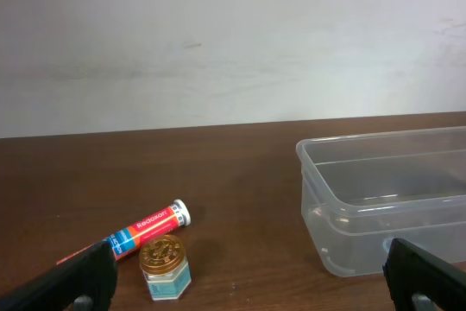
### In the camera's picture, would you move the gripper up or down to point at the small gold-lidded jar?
down

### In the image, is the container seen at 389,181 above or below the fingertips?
above

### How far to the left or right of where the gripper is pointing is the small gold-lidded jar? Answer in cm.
left: 7.8 cm

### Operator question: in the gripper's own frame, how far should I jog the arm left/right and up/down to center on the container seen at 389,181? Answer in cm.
right: 18.2 cm, down: 12.4 cm

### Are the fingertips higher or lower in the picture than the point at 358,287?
higher

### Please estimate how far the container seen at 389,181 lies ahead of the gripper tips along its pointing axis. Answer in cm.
25.1 cm

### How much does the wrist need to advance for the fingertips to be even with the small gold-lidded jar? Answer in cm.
10.6 cm

